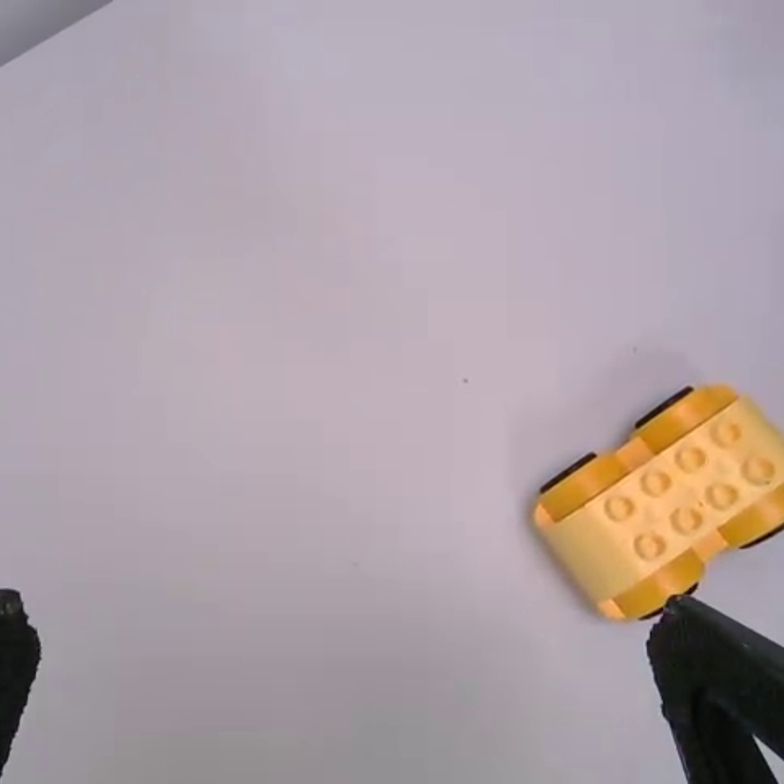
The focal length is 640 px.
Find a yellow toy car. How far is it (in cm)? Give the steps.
Location: (706, 481)
Edge pixels: (569, 571), (776, 430)
Apparent size = sqrt((776 - 569)^2 + (571 - 430)^2) = 250 px
Real size ≈ 9.0 cm
Distance from the camera = focal length * real size / apparent size = 640 * 9.0 / 250 = 23.0 cm
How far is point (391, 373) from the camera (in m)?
0.29
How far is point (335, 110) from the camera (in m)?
0.34
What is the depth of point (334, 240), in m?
0.32
